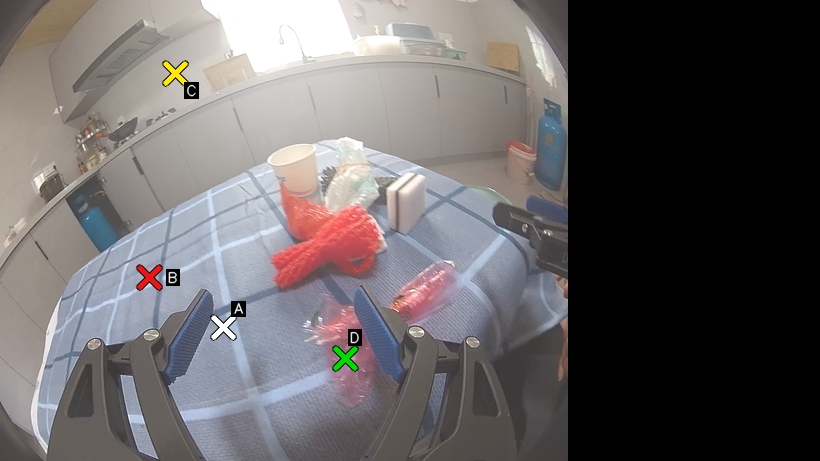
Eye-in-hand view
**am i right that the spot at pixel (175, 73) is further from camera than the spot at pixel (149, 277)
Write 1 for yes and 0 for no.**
1

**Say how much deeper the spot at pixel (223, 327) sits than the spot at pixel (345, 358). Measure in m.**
0.062 m

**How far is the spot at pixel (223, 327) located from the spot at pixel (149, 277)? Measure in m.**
0.192 m

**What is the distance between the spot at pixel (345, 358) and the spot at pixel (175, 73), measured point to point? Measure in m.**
2.093 m

